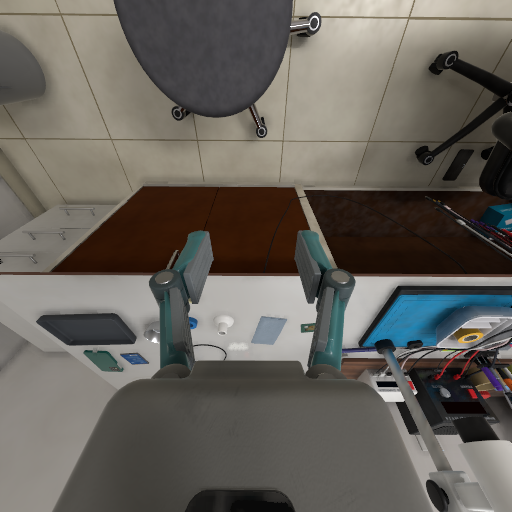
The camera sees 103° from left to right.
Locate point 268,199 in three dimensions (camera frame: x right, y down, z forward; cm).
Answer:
(5.8, -26.3, 94.5)

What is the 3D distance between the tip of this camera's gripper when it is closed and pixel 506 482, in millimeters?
482

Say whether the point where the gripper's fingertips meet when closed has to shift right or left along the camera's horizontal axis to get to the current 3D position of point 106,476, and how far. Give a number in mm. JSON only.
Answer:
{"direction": "left", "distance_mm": 26}

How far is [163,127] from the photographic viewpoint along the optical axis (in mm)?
917

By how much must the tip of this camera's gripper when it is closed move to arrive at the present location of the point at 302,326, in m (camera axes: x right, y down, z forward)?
(0.128, 0.193, 0.416)

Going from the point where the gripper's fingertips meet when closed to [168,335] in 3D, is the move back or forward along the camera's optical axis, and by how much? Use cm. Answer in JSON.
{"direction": "back", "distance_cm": 6.0}

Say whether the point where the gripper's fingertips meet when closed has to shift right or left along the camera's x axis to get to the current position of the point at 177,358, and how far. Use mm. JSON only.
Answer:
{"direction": "left", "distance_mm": 28}

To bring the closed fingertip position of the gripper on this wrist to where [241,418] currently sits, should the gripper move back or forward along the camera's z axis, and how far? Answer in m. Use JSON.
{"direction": "back", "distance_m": 0.092}

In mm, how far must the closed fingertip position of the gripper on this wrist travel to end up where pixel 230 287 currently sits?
325

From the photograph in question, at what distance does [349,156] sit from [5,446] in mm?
1890

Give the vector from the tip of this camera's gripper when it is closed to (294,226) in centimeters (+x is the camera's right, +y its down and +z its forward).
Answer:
(14.8, -11.1, 63.3)

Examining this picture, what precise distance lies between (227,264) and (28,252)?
843mm

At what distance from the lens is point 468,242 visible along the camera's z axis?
48.60 inches

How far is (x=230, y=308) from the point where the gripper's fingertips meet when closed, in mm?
391

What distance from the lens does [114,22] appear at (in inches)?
28.05

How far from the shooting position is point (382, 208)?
1.147 metres

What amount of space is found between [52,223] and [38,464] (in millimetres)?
964

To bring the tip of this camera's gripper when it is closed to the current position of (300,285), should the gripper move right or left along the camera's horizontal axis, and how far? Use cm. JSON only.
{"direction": "right", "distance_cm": 9.9}

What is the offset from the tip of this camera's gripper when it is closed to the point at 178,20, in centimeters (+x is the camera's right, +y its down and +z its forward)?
(-14.7, -45.2, 25.3)

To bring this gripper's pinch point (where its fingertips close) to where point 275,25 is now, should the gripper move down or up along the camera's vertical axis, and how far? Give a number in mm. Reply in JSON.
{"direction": "up", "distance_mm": 447}
